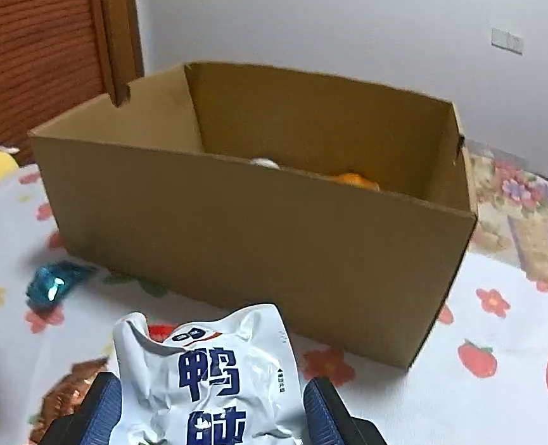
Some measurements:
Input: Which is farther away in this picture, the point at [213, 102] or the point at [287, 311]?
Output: point at [213, 102]
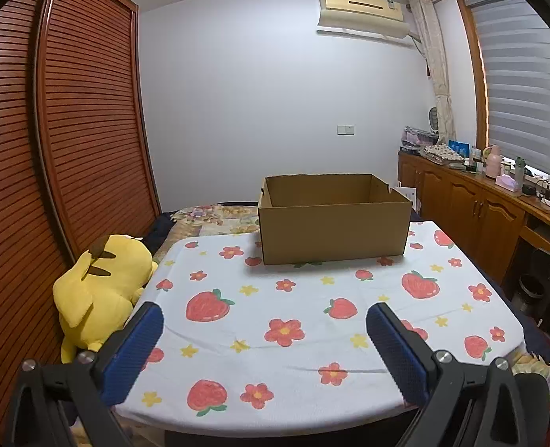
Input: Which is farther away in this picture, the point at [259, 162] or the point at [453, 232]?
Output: point at [259, 162]
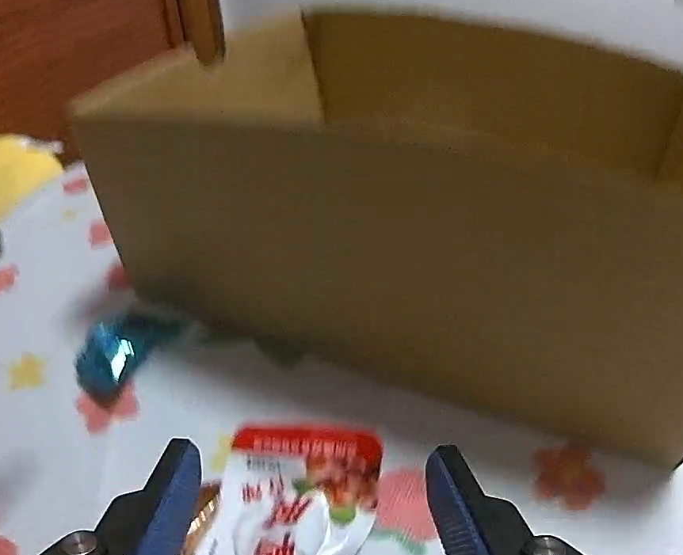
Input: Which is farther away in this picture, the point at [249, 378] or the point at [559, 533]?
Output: point at [249, 378]
